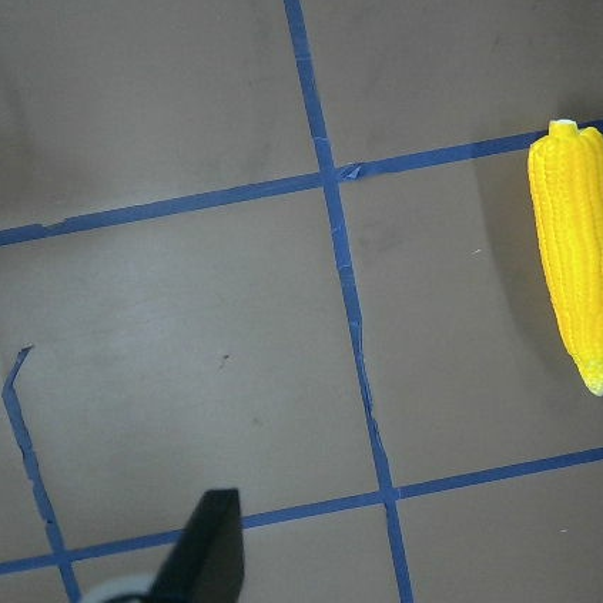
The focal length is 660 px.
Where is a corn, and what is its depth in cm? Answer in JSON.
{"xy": [568, 161], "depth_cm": 40.5}
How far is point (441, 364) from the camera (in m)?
0.48
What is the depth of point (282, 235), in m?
0.45
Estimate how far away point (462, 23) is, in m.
0.43
